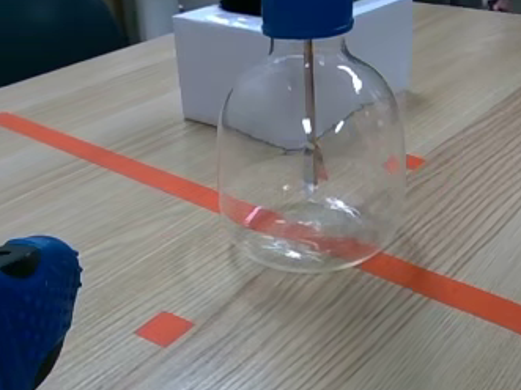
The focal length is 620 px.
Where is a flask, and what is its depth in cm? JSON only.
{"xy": [309, 153], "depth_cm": 27.0}
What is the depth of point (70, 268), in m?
0.11
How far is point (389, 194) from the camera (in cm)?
28.9
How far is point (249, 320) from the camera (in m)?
0.28
